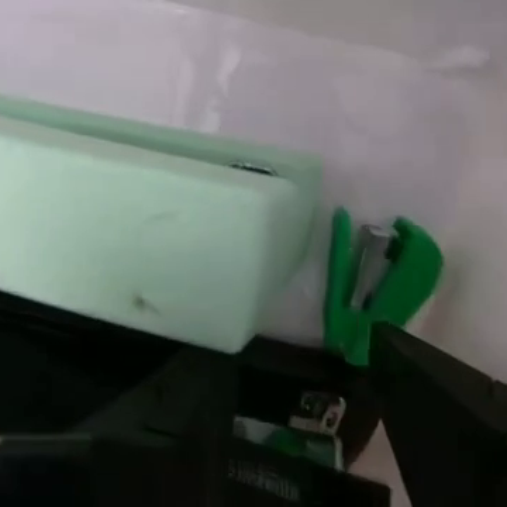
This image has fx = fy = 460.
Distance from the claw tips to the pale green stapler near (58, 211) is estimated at 6 cm.
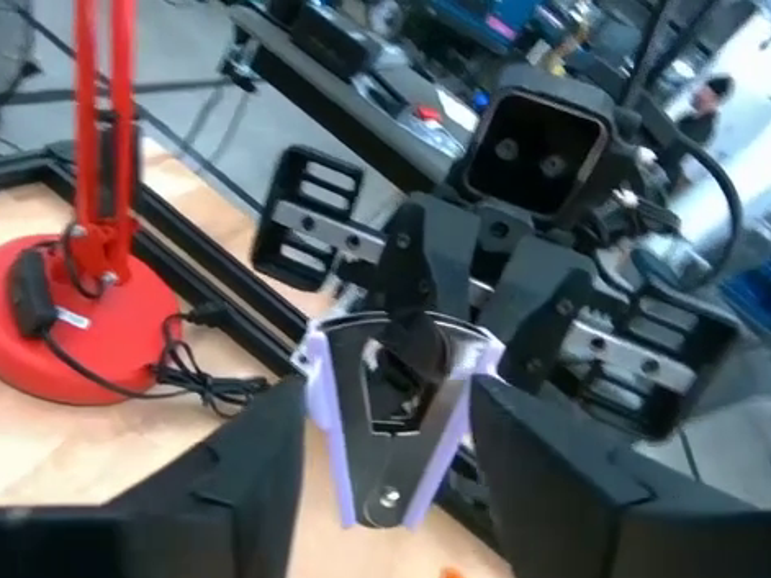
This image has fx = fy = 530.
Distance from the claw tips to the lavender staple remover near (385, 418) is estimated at 3 cm.
